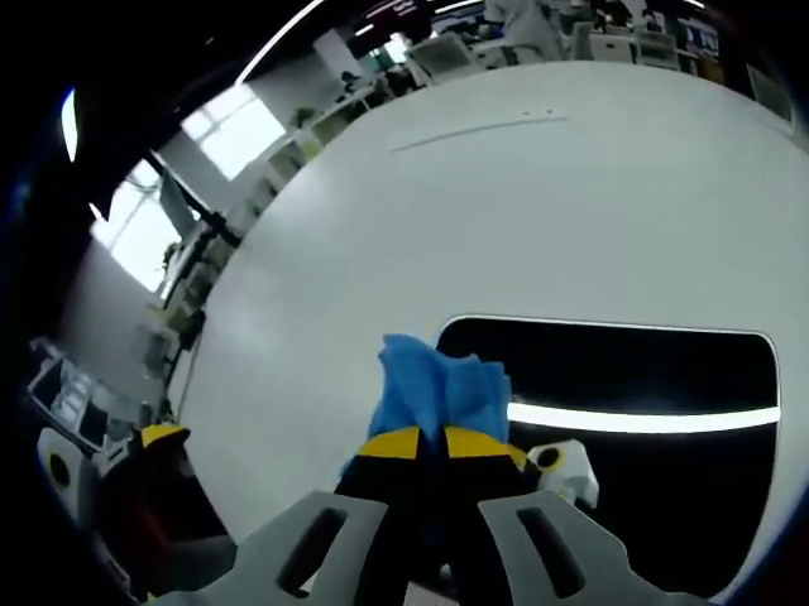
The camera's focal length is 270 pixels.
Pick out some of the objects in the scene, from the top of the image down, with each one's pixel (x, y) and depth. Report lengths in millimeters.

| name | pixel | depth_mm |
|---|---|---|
| green potted plant | [301, 116] | 2841 |
| office chair | [288, 159] | 3711 |

